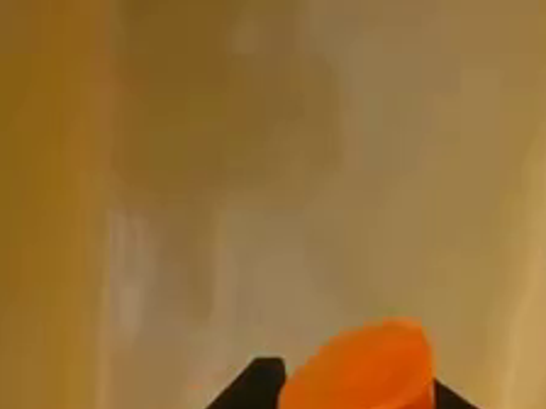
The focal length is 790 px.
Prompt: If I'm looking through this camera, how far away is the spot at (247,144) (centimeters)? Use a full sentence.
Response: The spot at (247,144) lies at roughly 17.4 centimeters from the camera.

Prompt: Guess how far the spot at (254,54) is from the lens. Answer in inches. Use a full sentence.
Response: The distance between the lens and the spot at (254,54) is 6.6 inches.

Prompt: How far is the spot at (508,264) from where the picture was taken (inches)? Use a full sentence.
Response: The spot at (508,264) sits 7.6 inches from the camera.

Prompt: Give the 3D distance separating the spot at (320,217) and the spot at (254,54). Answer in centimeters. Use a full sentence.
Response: The straight-line distance between the spot at (320,217) and the spot at (254,54) is 4.0 centimeters.

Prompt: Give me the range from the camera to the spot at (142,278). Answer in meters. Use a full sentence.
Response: The camera is separated from the spot at (142,278) by 0.177 meters.

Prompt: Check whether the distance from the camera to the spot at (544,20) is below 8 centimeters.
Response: no

